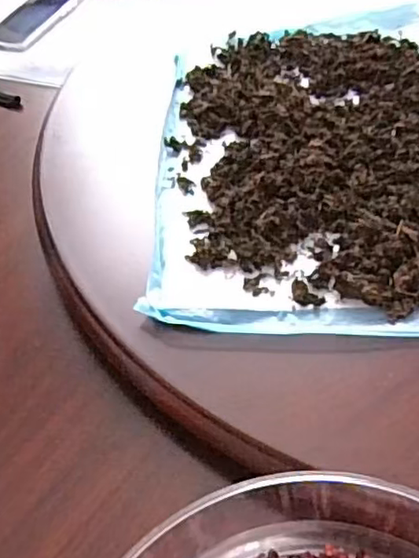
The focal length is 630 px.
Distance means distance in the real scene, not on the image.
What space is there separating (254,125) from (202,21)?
22.5cm

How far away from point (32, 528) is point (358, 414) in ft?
0.708

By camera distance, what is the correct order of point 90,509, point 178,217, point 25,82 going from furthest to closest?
point 25,82, point 178,217, point 90,509

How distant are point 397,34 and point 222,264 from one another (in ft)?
1.202

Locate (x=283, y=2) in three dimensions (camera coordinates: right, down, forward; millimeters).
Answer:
(85, -315, 723)

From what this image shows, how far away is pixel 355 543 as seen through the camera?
360 millimetres

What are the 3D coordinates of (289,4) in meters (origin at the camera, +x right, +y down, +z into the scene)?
(0.091, -0.311, 0.718)

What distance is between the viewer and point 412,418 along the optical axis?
1.246 feet

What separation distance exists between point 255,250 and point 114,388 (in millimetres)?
146

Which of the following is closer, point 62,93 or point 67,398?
point 67,398

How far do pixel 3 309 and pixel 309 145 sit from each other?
290 millimetres

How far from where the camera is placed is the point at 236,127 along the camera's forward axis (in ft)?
1.897

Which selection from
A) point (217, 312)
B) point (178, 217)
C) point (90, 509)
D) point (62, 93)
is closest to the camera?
point (90, 509)

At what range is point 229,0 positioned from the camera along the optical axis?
75.2 cm

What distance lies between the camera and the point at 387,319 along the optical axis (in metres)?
0.425

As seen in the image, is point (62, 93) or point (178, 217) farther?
point (62, 93)

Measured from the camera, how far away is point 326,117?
1.859ft

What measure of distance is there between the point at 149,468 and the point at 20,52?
59.0cm

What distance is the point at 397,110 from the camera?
1.839ft

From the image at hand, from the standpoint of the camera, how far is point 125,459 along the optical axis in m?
0.419

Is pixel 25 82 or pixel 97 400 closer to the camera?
pixel 97 400

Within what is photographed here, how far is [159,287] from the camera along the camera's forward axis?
1.500 feet

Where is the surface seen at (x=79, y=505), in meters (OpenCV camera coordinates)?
(-0.082, 0.144, 0.401)
